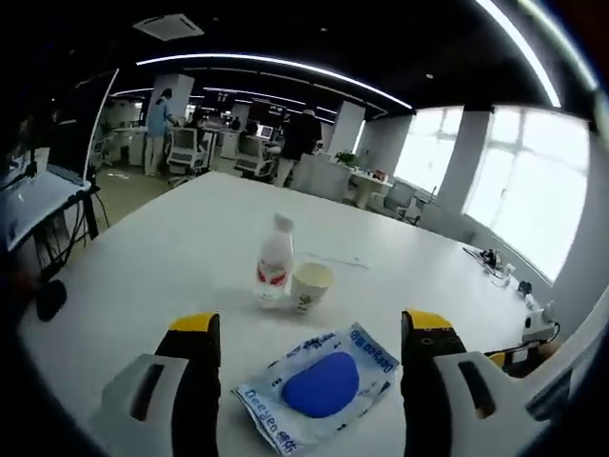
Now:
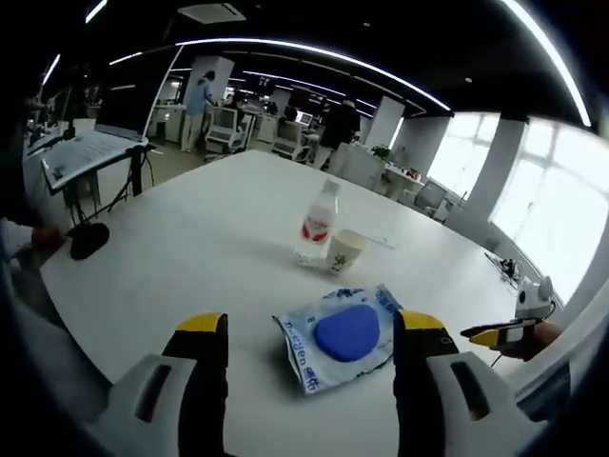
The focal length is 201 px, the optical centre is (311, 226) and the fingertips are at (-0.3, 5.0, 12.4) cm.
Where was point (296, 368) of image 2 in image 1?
[267, 436]
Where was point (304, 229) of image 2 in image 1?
[259, 274]
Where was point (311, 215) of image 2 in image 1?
[264, 258]
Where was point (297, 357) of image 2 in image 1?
[266, 426]
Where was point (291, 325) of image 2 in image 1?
[255, 392]
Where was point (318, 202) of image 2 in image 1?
[271, 241]
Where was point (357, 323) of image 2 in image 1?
[331, 374]
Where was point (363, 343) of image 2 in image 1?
[340, 394]
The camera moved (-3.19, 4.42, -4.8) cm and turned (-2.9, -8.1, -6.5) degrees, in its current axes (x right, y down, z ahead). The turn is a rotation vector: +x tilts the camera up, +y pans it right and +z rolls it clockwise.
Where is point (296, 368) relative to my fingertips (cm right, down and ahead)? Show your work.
Same point in image 1: (267, 436)
Lens distortion: too large to triangulate
Estimated depth ~ 17.5 cm
Right of the camera ~ -1.6 cm
Down from the camera ~ 15.0 cm
From the fingertips = (right, down, depth) - fingertips = (-1.6, 15.0, 17.5) - (-0.3, 5.0, 12.4) = (-1.3, 10.0, 5.1) cm
Would the fingertips close on that exact spot? no
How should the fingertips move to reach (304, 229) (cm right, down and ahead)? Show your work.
Same point in image 1: (259, 274)
Lens distortion: small
Without the rotation = (259, 274) rotated by (2.9, 8.1, 6.5) degrees = (284, 258)
Shift in y = 258 - 229 = 29 px
Pixels from centre = 258 - 226 = 32 px
Depth = (focal length * move down - pixels from centre * move ahead) / shift = (201 * 4.42 - 32 * (-4.8)) / 29 = (888.42 - (-153.6)) / 29 = 1042.02 / 29 = 35.9 cm
Right of the camera = (x - centre x) * depth / focal length = (304 - 311) * 35.9 / 201 = -1.3 cm
Down from the camera = (y - centre y) * depth / focal length = (229 - 226) * 35.9 / 201 = 0.5 cm
From the fingertips = (right, down, depth) - fingertips = (-1.3, 0.5, 35.9) - (-0.3, 5.0, 12.4) = (-1.0, -4.5, 23.5) cm
Would the fingertips close on that exact spot? no
